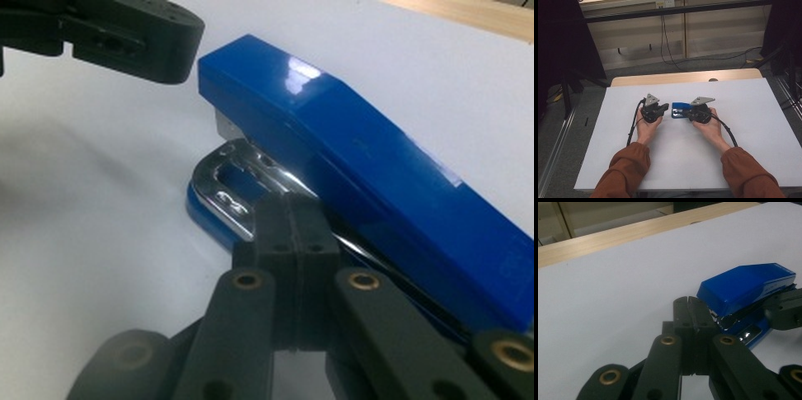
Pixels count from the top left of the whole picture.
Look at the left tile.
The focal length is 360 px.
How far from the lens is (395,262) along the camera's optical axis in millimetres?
94

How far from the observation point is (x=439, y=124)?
0.571 feet

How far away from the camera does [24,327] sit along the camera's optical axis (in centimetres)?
11.6

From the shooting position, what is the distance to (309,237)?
0.080 m

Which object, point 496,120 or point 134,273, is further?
point 496,120

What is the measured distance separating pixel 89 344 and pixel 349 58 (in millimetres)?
194

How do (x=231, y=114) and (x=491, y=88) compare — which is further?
(x=491, y=88)

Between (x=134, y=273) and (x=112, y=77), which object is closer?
(x=134, y=273)

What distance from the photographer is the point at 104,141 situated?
0.574 ft

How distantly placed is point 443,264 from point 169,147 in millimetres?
128

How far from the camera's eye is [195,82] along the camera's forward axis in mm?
205

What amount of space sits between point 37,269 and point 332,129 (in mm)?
117

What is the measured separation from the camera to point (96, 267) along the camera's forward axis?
0.130 m

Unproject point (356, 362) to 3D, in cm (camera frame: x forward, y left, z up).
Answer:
(6.4, -1.5, -2.8)

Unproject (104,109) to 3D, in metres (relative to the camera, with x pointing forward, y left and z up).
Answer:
(0.192, 0.088, 0.049)

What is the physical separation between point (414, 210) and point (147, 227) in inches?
3.85

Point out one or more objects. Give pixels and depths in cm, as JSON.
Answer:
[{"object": "blue stapler", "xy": [388, 201], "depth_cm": 8.9}]

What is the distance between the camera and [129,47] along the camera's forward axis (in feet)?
0.375
